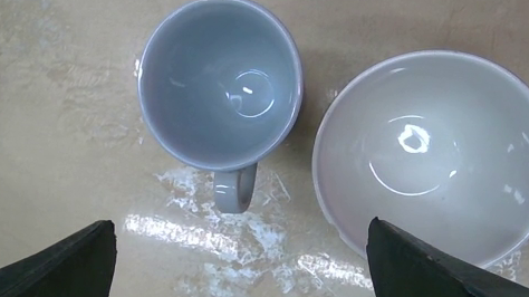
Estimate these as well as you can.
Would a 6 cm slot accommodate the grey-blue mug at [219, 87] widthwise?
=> Nope.
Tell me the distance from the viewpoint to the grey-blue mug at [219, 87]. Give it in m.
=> 0.284
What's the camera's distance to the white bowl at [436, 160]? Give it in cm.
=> 27.4
